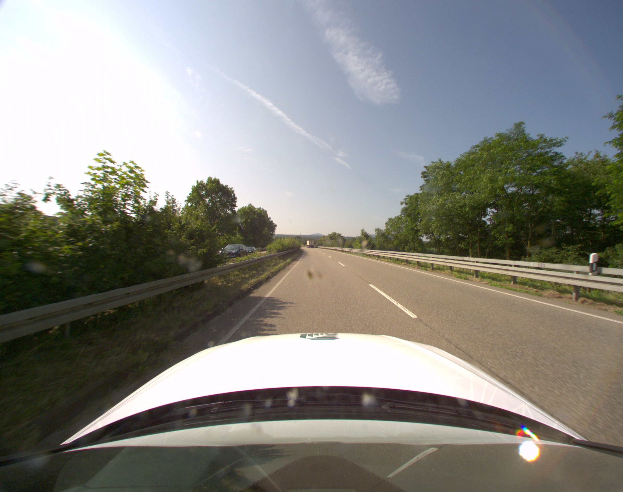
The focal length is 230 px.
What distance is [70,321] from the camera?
304 cm

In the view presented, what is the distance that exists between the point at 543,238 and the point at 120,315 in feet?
116

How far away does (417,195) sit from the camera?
3296cm

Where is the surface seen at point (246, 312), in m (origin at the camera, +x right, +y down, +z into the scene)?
(-1.64, 1.58, 5.48)

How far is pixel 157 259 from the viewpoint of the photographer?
430cm

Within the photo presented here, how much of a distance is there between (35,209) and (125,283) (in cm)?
145

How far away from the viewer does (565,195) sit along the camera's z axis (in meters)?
28.4

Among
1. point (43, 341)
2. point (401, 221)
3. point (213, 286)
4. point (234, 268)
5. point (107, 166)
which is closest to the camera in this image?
point (43, 341)

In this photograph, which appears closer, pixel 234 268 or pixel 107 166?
pixel 107 166

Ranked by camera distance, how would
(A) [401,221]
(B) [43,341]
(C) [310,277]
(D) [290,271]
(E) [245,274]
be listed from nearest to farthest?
(B) [43,341]
(E) [245,274]
(C) [310,277]
(D) [290,271]
(A) [401,221]

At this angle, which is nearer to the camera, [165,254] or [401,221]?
[165,254]

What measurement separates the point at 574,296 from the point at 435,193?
24776 millimetres

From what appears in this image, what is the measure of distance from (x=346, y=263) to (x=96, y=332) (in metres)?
16.6

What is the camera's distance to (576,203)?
86.5ft

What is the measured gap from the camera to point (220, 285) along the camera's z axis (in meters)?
7.56

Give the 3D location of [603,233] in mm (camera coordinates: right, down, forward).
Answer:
(33062, -1243, 26791)

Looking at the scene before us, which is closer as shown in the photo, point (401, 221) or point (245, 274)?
point (245, 274)

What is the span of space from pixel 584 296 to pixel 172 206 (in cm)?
1153

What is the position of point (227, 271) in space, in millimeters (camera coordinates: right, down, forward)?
(-3188, 945, 8450)

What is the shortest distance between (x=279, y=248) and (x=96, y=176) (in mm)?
18352

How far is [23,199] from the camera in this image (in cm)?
256

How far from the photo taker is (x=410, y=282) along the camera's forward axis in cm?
934

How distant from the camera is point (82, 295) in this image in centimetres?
333
